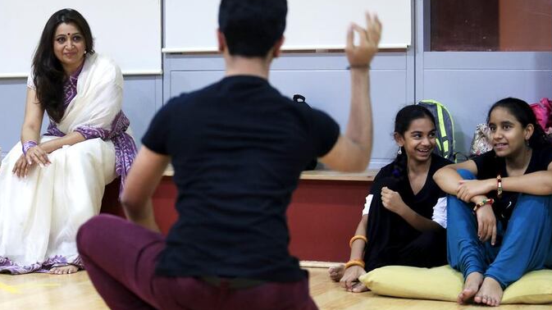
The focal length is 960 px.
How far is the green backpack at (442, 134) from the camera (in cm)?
441.8
